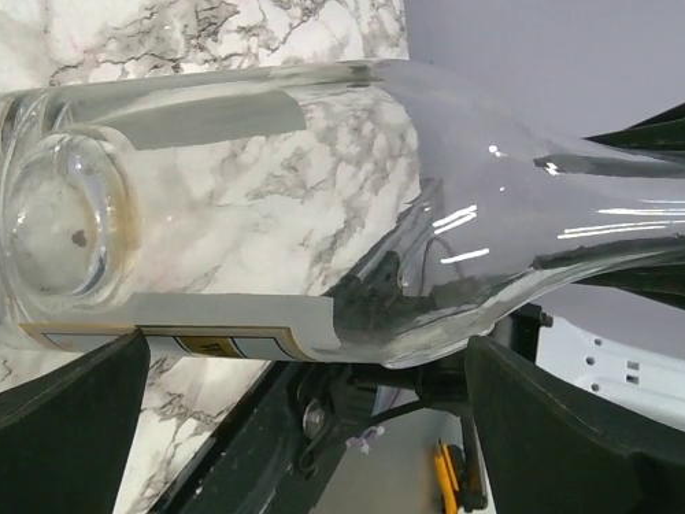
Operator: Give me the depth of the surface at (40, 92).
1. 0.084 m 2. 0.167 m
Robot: 2
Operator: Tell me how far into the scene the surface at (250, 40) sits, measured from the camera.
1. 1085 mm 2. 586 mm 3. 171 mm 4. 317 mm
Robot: 4
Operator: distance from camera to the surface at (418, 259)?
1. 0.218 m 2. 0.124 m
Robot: 2
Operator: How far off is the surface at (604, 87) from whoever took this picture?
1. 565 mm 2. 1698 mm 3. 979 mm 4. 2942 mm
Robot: 1
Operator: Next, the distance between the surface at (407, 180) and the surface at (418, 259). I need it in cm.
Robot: 1.8 cm
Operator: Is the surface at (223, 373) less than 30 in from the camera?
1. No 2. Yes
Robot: 2
